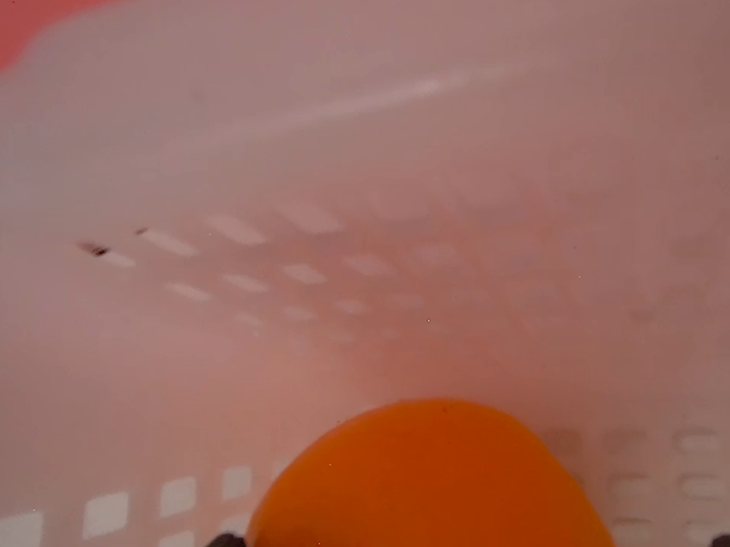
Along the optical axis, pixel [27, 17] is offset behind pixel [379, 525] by 0.09 m.
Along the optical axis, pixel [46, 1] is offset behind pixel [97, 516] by 0.06 m.
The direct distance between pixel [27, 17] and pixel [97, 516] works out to 0.14 m.
